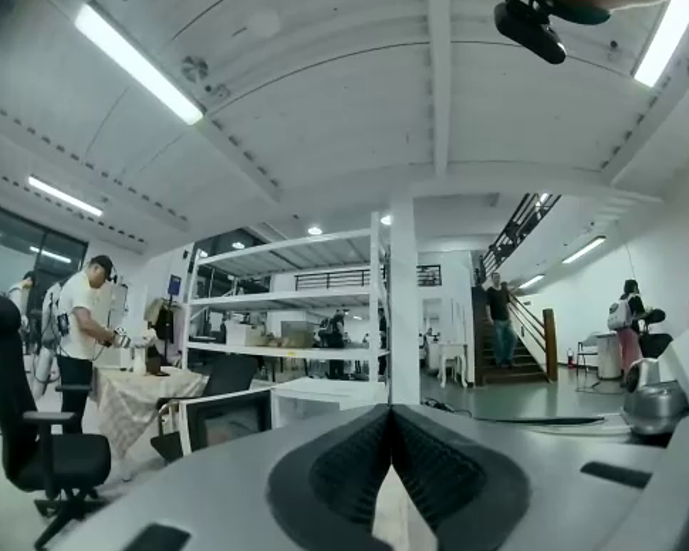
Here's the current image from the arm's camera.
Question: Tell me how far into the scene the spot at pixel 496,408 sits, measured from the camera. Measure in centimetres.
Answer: 173.3 cm

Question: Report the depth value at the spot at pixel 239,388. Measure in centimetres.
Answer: 120.8 cm

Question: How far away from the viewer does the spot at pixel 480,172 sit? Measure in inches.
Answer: 70.3 in

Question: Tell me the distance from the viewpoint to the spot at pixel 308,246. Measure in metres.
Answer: 1.765 m

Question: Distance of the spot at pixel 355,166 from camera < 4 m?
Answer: yep

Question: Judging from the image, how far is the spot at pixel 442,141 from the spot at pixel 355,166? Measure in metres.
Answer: 0.941 m

